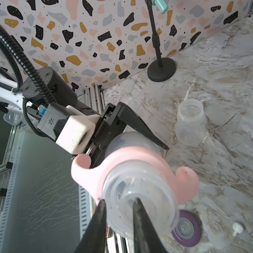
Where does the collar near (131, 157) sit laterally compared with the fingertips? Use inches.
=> 0.3 inches right
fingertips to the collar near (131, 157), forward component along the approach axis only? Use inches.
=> 1.1 inches
